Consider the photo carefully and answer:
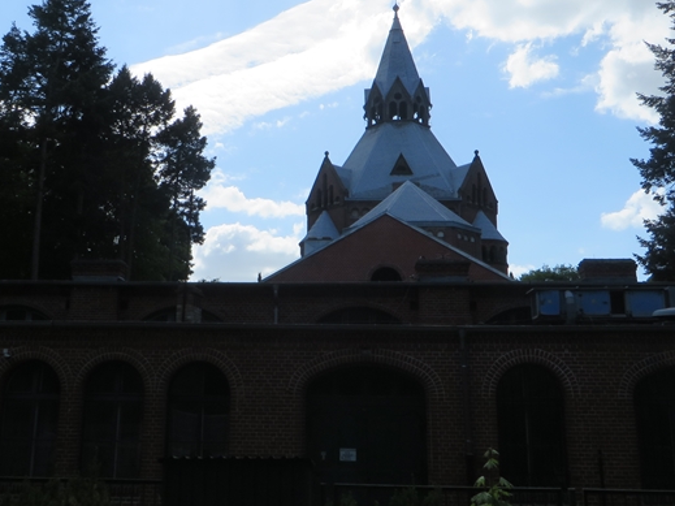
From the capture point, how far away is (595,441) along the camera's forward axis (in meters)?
16.1

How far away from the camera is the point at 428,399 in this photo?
16.5 metres

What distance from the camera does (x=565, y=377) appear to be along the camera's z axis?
16.4 metres

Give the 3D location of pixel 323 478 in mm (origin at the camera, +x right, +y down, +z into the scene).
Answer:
(-302, 4600, 16898)

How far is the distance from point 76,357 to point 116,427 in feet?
5.51

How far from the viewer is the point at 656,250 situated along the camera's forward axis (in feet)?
108

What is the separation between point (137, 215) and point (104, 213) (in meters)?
2.12

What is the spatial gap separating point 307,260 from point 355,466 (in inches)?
713

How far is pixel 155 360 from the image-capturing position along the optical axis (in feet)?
55.1

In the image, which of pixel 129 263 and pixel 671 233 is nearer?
pixel 671 233

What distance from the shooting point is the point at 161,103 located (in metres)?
43.2

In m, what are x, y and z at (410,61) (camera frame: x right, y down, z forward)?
(5.34, -14.07, 59.75)

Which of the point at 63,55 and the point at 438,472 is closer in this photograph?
the point at 438,472

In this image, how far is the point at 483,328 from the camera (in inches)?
648

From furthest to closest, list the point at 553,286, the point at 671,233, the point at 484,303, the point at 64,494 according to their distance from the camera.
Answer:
the point at 671,233, the point at 484,303, the point at 553,286, the point at 64,494

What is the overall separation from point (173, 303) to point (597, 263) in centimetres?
1265

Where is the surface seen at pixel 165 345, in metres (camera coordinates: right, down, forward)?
(-3.56, 1.91, 16.87)

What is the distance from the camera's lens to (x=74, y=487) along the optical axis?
8.95 m

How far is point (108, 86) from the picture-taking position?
41.3 m

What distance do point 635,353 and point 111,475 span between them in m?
10.8

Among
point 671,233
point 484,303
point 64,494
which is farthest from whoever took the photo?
point 671,233

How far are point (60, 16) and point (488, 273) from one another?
86.0 feet

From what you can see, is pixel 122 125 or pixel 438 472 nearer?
pixel 438 472
